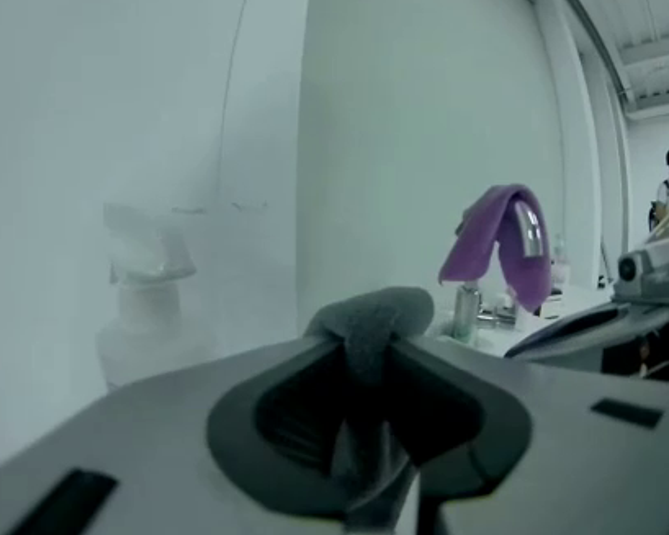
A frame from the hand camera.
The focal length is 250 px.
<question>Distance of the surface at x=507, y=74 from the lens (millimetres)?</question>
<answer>660 millimetres</answer>
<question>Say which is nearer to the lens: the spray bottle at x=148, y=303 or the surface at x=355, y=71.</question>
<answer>the spray bottle at x=148, y=303</answer>
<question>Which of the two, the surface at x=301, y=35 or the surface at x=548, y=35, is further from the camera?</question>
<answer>the surface at x=548, y=35</answer>
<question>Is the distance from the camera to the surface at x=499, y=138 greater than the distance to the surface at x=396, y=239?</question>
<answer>yes</answer>
